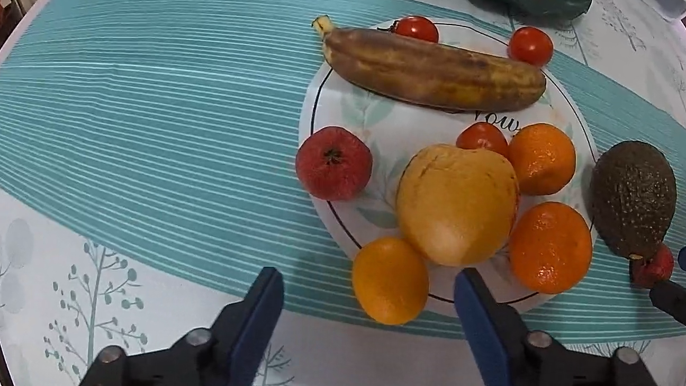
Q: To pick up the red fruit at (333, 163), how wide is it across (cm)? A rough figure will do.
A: About 3 centimetres.
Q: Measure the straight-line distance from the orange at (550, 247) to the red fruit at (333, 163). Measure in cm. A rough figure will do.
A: About 10 centimetres.
